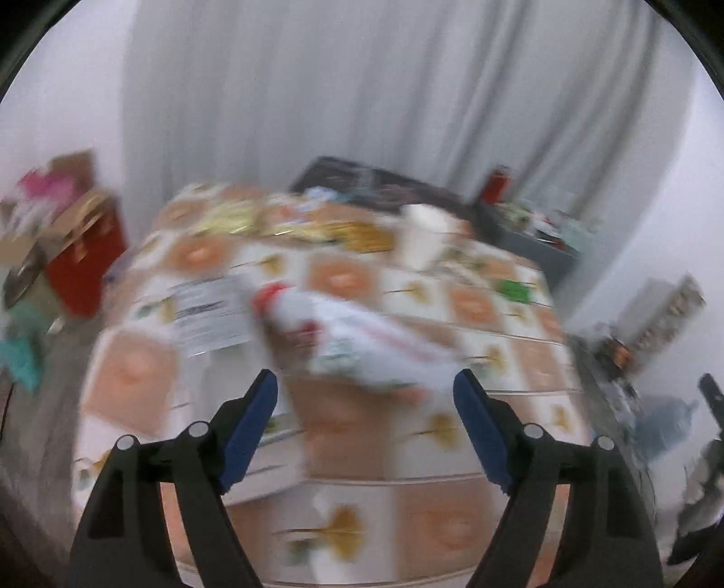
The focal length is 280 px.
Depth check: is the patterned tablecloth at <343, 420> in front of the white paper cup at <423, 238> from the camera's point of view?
Yes.
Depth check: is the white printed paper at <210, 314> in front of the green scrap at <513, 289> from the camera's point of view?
Yes.
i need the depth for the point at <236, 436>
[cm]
7.2 cm.
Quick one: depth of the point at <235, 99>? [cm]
84.0 cm.
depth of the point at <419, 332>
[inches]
13.2 in.
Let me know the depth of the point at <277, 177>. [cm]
109.9 cm.
